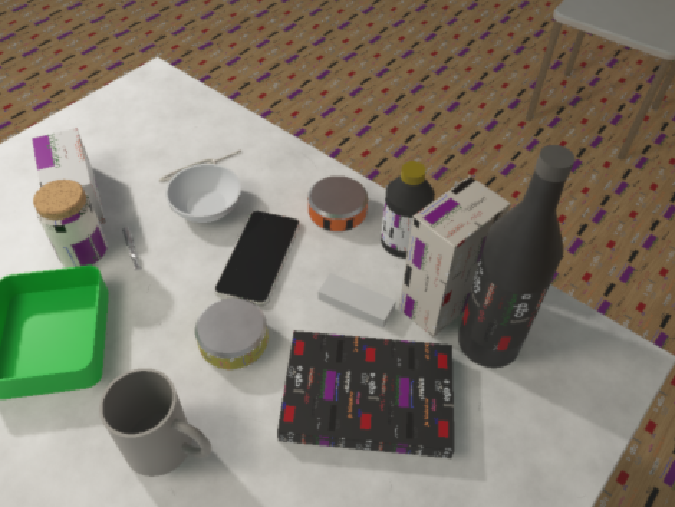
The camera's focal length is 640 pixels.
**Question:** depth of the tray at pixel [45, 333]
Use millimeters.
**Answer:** 781 millimetres

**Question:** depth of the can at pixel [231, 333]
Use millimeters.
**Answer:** 748 millimetres

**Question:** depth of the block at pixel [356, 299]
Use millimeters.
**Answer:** 804 millimetres

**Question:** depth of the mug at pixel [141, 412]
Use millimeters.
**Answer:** 702 millimetres

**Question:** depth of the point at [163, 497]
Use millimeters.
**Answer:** 661 millimetres

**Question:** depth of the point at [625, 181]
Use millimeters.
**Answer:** 2341 millimetres

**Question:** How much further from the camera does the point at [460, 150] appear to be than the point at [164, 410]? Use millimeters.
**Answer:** 1727 millimetres

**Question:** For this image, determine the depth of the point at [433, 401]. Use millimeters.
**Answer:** 711 millimetres

